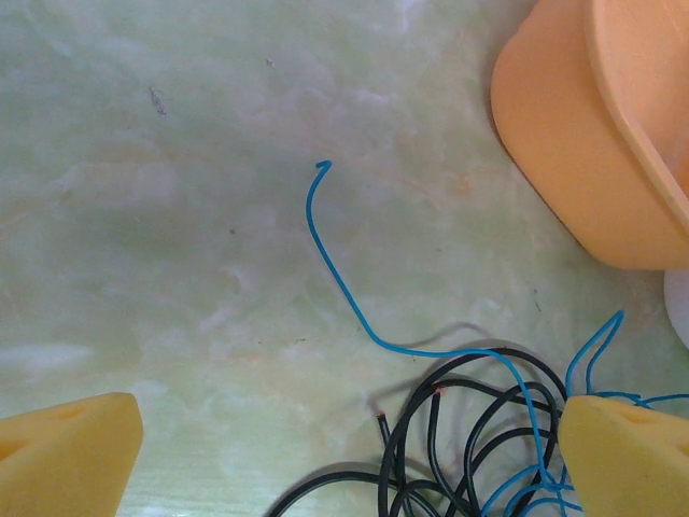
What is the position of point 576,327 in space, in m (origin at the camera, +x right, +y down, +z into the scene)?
(0.124, 0.037, 0.224)

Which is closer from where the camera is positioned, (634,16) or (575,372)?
(575,372)

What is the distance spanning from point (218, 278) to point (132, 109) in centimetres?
6.2

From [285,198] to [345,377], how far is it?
7.2 cm

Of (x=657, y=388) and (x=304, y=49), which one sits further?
(x=657, y=388)

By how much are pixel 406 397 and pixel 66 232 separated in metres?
0.14

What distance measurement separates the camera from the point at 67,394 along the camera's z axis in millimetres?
124

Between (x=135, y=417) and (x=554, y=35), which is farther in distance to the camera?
(x=554, y=35)

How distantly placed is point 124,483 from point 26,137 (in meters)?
0.10

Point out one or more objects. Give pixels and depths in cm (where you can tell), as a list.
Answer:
- orange tray (582, 141): 16.8 cm
- free blue cable (345, 291)

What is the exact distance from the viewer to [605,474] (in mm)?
76

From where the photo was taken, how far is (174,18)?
14.6 centimetres

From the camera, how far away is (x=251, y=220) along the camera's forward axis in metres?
0.15

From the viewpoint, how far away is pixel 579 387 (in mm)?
222

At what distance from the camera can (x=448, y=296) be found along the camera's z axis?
18.8cm

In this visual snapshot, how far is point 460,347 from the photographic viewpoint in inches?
7.45

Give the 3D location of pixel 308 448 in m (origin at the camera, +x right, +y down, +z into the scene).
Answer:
(-0.013, 0.070, 0.155)

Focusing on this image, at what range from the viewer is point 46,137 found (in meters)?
0.13
